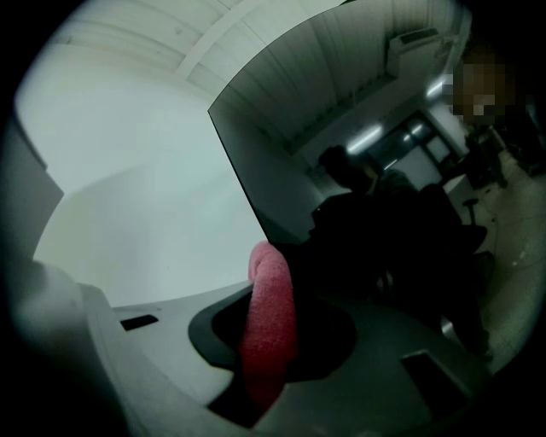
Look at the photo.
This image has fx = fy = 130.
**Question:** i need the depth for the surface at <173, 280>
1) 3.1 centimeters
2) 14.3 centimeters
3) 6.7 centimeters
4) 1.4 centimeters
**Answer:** 2)

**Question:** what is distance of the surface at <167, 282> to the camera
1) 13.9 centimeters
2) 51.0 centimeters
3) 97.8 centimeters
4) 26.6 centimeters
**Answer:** 1)

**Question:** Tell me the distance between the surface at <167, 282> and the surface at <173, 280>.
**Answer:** 1.0 centimeters

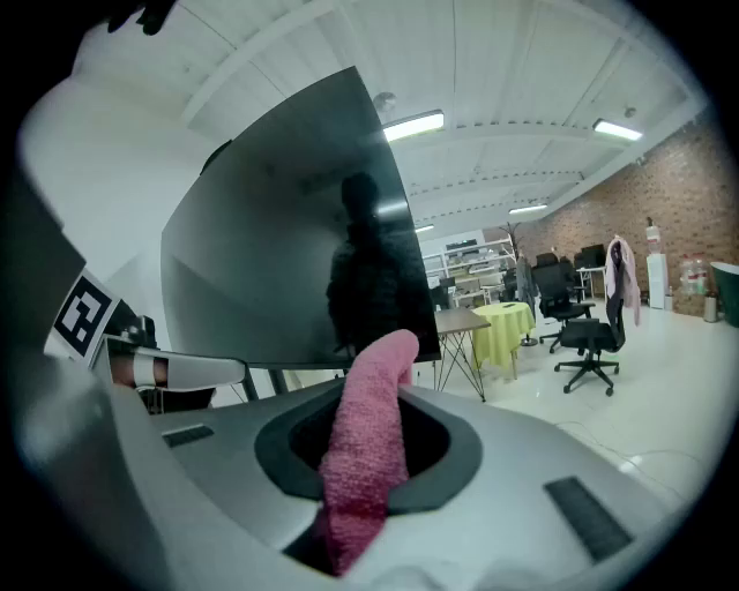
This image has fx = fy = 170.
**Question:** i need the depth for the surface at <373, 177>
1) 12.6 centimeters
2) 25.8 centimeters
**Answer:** 2)

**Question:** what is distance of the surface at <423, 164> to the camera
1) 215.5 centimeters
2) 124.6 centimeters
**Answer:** 1)

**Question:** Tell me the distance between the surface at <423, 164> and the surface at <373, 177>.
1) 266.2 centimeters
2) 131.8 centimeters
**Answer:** 1)

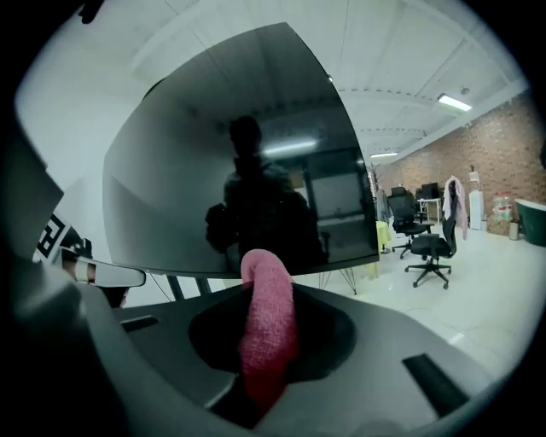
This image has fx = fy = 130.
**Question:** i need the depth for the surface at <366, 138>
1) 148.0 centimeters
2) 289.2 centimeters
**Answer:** 2)

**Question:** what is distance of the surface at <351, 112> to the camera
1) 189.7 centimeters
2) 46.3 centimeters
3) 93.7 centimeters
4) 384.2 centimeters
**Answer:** 1)

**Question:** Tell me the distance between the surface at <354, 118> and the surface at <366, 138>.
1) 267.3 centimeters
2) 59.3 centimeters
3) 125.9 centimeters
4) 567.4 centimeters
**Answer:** 3)

